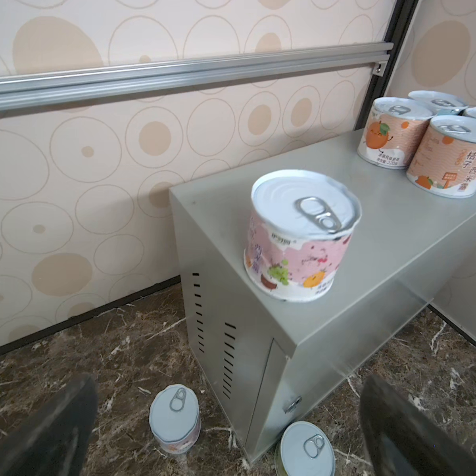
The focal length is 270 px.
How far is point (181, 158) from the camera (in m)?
0.524
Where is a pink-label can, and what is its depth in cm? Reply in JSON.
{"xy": [300, 235], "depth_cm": 16.0}
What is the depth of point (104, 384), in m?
0.485
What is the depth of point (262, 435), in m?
0.324
